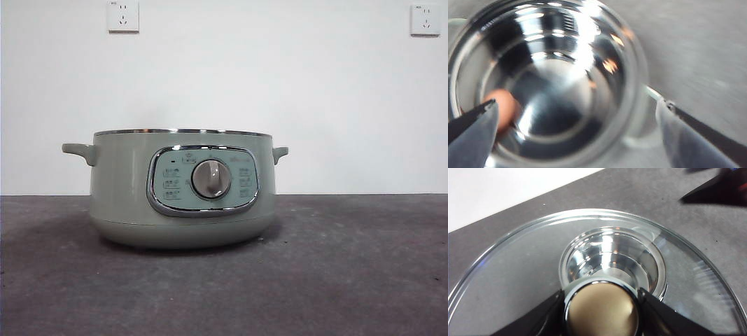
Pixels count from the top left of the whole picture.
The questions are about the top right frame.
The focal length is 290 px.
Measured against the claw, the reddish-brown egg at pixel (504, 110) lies left.
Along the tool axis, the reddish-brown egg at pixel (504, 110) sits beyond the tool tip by 8.8 inches.
